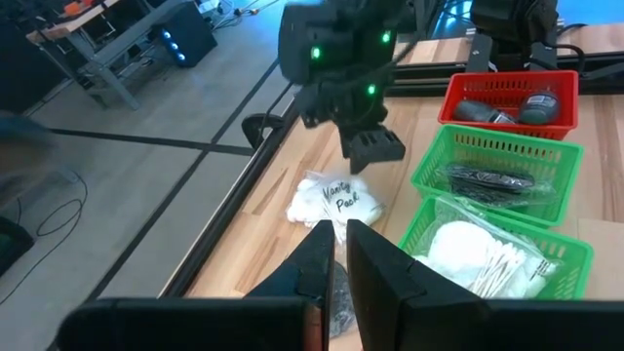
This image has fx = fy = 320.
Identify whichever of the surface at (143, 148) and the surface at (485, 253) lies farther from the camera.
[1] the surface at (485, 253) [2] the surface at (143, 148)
[2] the surface at (143, 148)
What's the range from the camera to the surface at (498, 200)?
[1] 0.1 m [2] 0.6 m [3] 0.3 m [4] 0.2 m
[3] 0.3 m
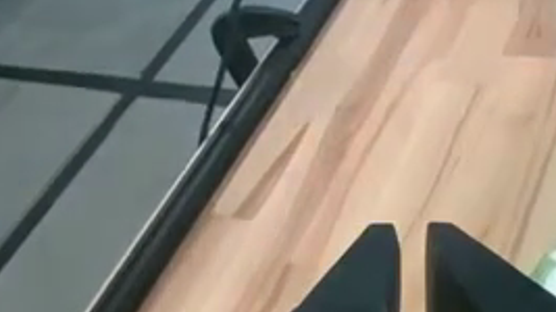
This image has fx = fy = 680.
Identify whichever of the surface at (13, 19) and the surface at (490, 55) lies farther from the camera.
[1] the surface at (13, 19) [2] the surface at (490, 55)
[1] the surface at (13, 19)
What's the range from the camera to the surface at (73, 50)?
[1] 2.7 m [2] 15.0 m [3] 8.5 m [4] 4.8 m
[1] 2.7 m
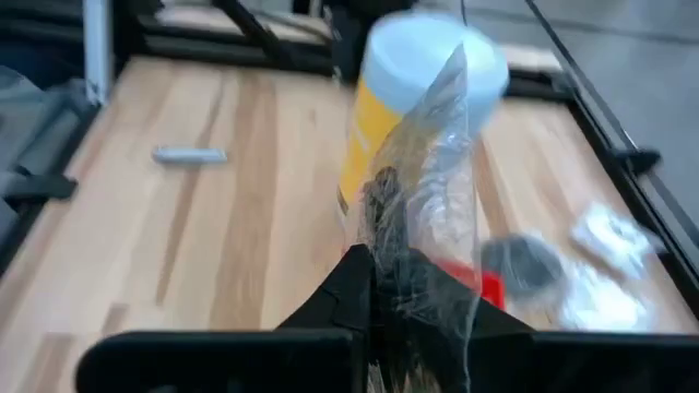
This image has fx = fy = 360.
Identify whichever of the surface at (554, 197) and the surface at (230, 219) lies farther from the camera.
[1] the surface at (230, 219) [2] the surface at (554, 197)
[2] the surface at (554, 197)
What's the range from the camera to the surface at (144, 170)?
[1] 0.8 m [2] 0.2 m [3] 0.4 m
[3] 0.4 m
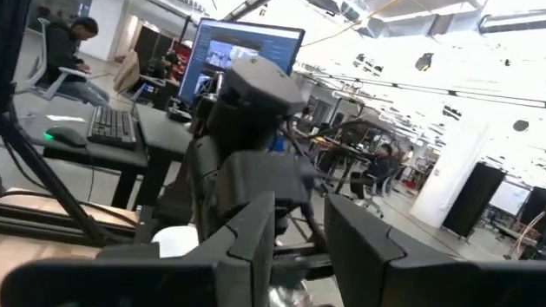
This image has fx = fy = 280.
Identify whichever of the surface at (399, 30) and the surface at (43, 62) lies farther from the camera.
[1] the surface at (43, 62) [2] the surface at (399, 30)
[2] the surface at (399, 30)
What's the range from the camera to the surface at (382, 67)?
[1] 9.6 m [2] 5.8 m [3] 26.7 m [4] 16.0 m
[2] 5.8 m
